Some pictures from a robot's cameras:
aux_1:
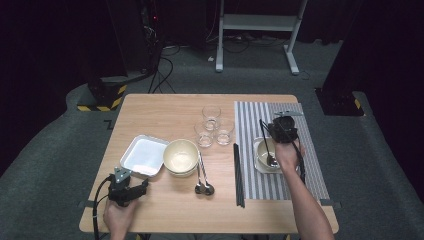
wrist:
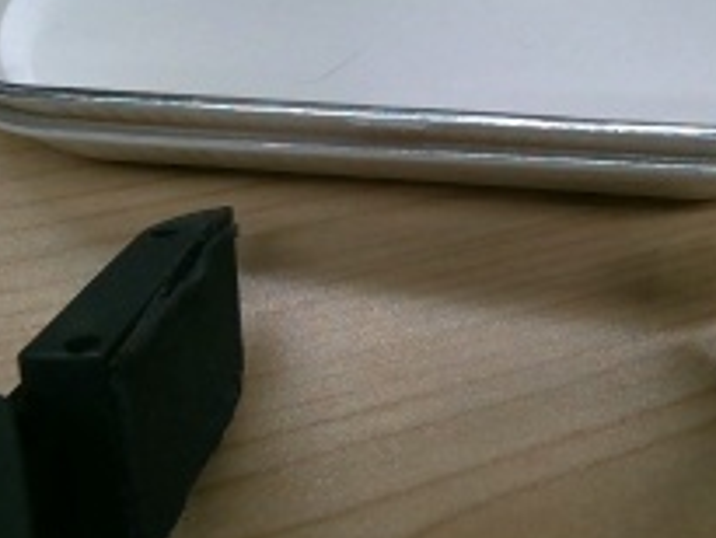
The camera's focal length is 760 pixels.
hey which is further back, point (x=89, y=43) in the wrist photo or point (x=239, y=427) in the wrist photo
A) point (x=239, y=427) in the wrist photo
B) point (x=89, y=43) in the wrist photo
B

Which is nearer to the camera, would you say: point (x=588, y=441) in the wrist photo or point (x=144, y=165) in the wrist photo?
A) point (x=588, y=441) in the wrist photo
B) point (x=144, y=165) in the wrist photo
A

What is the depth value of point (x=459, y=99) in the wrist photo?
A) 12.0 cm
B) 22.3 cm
A

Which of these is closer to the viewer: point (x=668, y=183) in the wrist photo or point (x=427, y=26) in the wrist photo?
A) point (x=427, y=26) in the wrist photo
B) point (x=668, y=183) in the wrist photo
B

